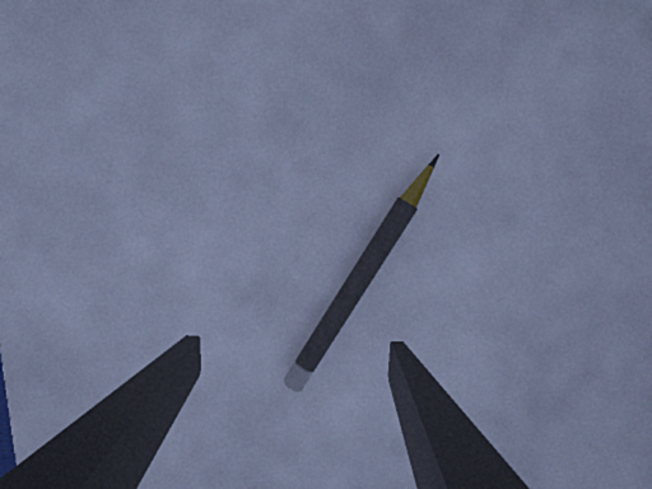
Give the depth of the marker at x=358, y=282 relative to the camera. ~0.192 metres.
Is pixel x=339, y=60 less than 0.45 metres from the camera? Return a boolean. True
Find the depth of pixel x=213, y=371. ~0.210 metres.
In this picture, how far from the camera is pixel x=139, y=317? ~0.203 metres.
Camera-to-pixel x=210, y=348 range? ~0.207 metres.
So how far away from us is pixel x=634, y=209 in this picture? ~0.201 metres.
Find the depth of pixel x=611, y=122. ~0.192 metres.
